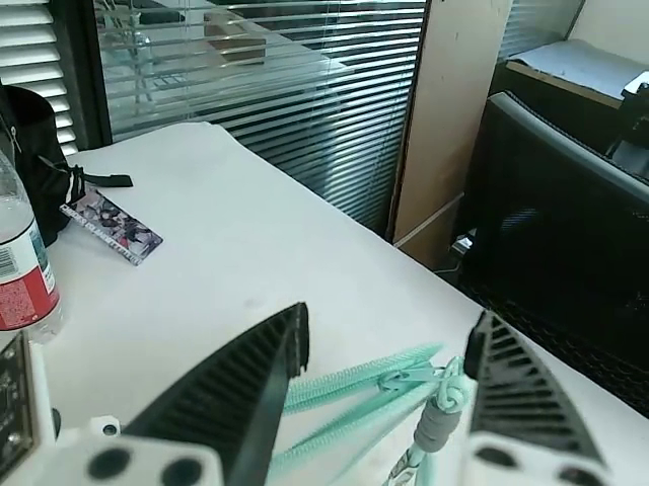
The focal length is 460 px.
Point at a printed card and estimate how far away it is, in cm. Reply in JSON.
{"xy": [113, 226], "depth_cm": 51.1}
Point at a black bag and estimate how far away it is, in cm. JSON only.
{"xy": [35, 142], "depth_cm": 44.4}
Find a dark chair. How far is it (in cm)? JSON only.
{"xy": [568, 233], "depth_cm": 52.2}
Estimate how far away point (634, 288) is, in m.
0.51
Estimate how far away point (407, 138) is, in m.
1.13
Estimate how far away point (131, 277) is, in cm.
48.7
